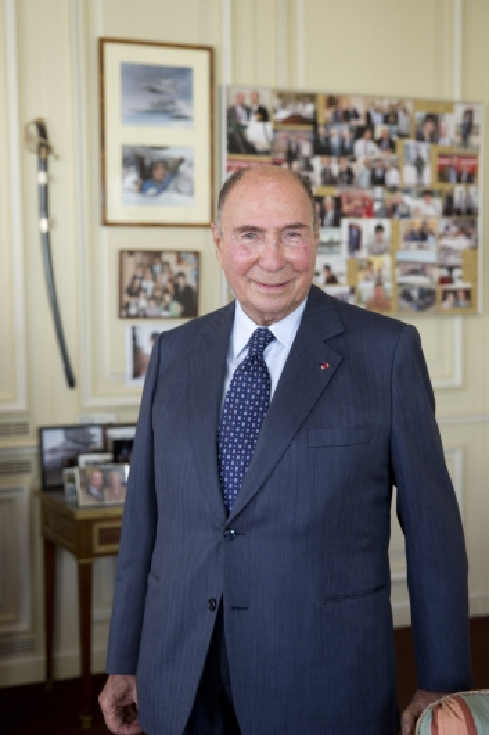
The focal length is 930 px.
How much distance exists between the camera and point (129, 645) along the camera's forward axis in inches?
73.9

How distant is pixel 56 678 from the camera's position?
3937mm

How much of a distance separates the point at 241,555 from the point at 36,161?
2652 mm

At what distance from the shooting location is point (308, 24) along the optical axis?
4238 millimetres

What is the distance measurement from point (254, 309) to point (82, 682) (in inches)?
89.0

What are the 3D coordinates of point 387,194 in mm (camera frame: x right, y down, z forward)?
(684, -826, 4428)

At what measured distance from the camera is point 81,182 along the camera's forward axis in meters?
3.91

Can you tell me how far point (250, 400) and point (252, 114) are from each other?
8.75ft

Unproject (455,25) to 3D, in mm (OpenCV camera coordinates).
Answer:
(1026, -1663, 4496)

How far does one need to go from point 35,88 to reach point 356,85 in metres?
1.50

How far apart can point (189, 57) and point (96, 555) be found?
2.14 m

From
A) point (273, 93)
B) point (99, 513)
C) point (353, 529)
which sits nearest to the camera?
point (353, 529)

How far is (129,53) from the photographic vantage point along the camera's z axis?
155 inches

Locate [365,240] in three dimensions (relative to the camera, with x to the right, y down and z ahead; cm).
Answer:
(57, -60, 441)

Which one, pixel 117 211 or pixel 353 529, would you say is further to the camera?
pixel 117 211

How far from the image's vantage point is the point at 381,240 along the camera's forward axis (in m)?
4.44

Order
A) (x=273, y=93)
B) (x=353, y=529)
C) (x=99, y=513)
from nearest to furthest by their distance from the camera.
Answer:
(x=353, y=529) < (x=99, y=513) < (x=273, y=93)

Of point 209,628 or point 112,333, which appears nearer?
point 209,628

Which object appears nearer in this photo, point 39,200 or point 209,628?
point 209,628

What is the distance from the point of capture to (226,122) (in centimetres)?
409

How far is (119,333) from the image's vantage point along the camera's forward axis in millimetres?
4025

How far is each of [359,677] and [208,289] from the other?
267 centimetres

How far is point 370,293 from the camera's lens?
4.43m
